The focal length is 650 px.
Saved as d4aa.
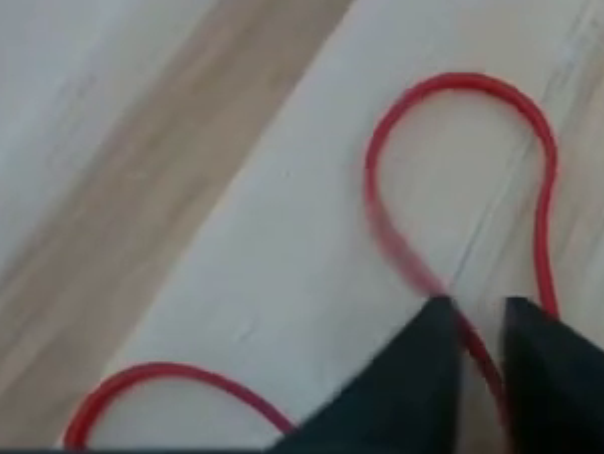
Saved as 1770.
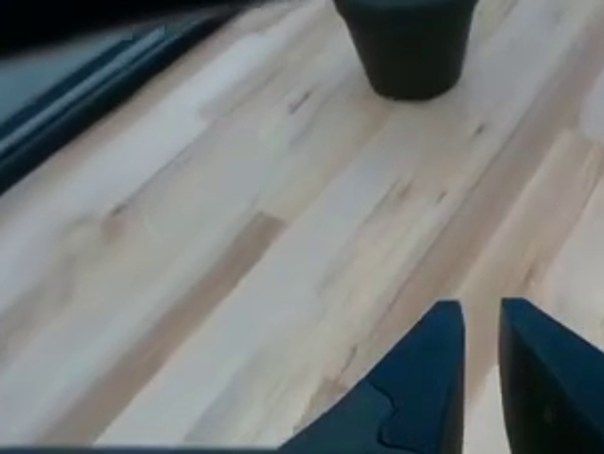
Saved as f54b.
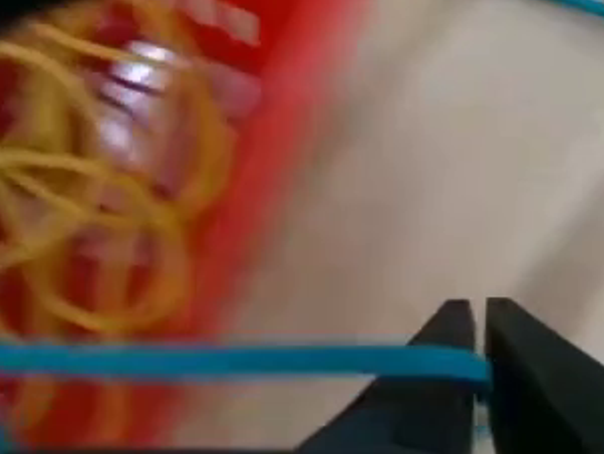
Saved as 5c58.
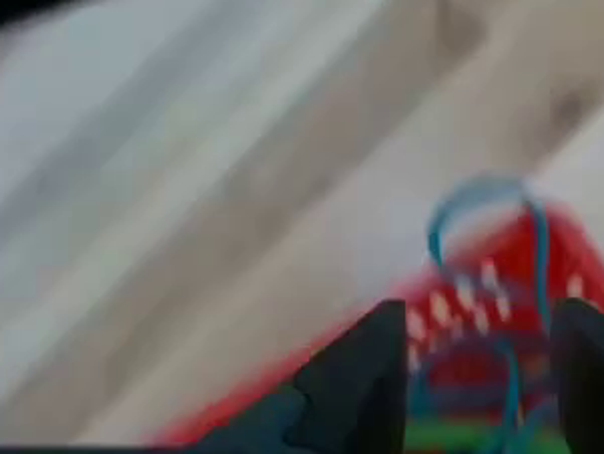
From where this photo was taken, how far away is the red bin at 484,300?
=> Roughly 18.5 centimeters
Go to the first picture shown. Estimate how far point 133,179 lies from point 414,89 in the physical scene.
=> Roughly 5.4 centimeters
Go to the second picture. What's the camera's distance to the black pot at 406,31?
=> Roughly 47.0 centimeters
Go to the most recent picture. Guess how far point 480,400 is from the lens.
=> Roughly 17.8 centimeters
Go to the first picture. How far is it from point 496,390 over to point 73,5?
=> Roughly 11.3 centimeters
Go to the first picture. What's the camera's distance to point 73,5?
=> Roughly 14.2 centimeters
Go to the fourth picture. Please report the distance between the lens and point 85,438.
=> Roughly 22.3 centimeters
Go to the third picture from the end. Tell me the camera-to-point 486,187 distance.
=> Roughly 45.8 centimeters
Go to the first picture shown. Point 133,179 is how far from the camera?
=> Roughly 12.6 centimeters
